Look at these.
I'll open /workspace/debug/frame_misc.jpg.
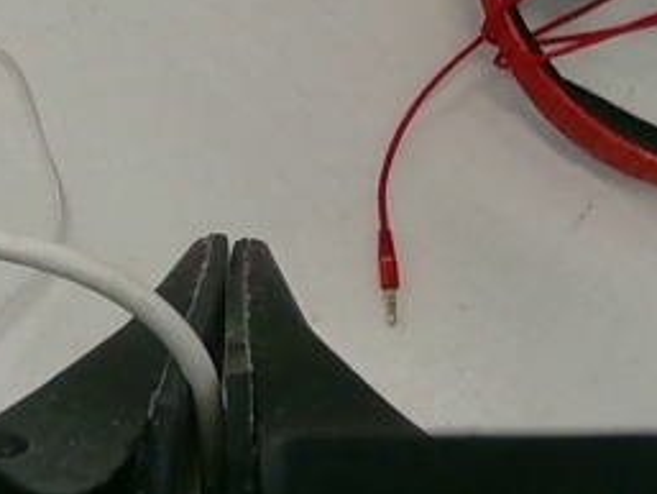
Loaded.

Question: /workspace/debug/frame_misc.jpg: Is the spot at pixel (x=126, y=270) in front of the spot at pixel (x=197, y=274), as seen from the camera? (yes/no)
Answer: no

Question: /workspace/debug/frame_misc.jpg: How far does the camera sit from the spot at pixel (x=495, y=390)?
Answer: 15.4 in

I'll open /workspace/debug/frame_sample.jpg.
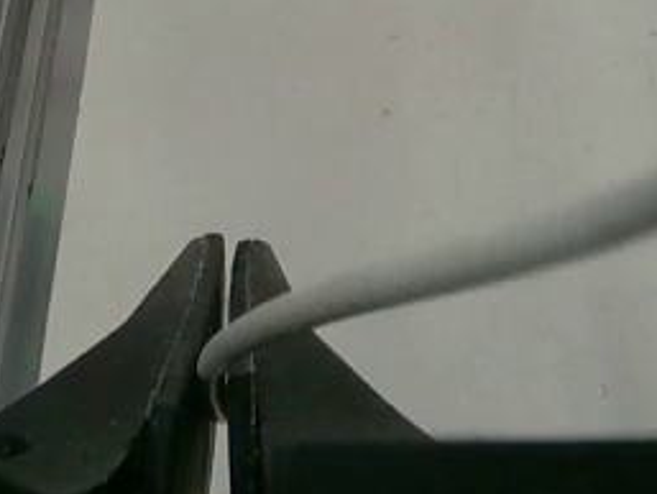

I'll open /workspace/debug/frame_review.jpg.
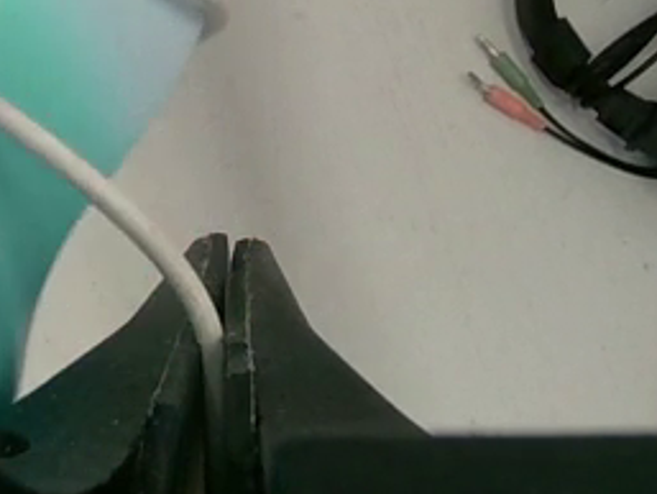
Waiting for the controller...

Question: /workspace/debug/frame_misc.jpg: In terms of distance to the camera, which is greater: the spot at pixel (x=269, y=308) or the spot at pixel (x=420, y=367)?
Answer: the spot at pixel (x=420, y=367)

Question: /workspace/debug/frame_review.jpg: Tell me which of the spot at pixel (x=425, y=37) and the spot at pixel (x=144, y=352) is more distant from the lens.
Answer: the spot at pixel (x=425, y=37)

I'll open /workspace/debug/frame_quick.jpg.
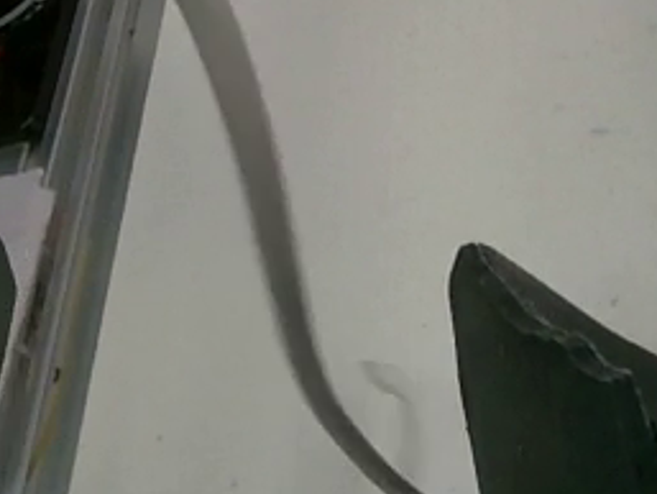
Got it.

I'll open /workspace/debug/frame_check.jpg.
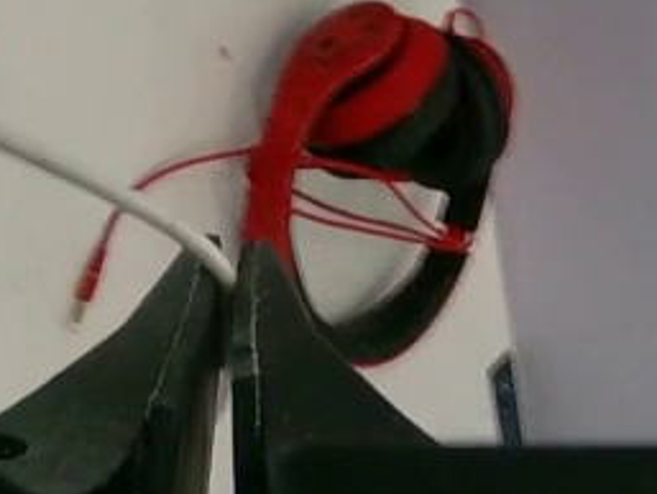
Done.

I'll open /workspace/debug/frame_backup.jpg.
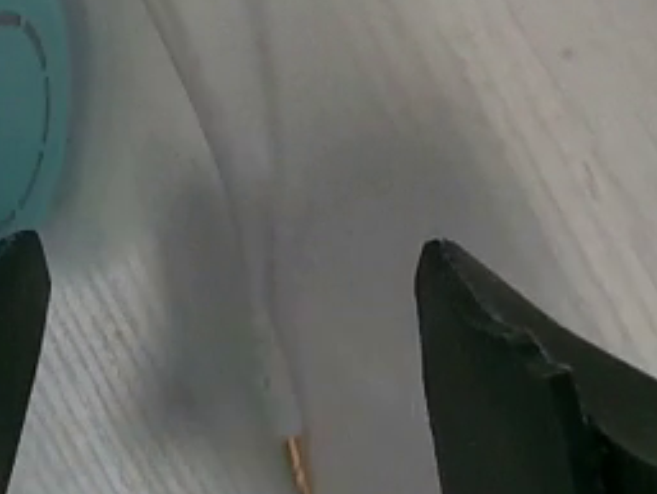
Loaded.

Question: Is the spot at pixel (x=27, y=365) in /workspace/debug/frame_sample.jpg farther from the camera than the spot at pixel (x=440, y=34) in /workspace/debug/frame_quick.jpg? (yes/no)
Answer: no

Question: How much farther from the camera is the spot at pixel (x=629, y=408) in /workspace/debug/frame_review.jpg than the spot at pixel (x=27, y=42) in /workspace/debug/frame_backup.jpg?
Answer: 13.1 in

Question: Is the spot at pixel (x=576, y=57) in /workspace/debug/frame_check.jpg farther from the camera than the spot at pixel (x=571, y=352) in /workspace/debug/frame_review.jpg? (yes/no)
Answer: yes

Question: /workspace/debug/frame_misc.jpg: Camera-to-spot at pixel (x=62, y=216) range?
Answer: 16.0 in

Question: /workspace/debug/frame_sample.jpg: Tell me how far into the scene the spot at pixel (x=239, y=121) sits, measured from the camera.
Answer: 14.7 in

